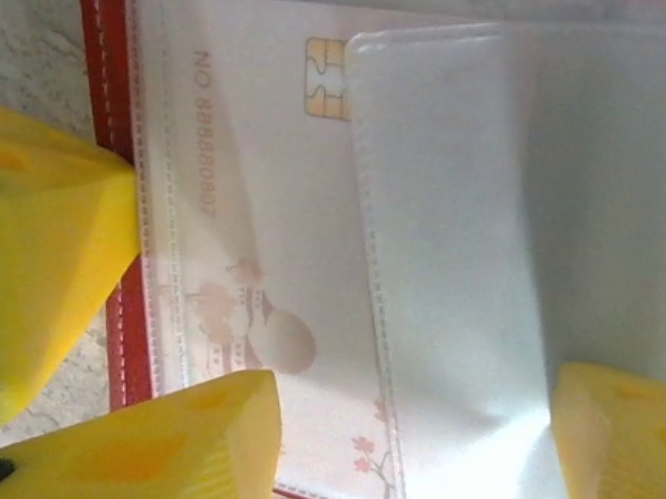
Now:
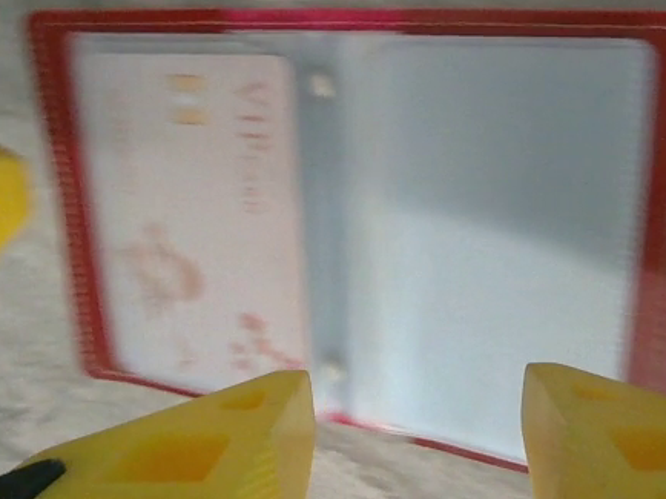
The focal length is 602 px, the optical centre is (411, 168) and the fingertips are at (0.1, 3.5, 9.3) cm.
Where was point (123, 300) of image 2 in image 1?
[187, 361]
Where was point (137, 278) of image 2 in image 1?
[213, 335]
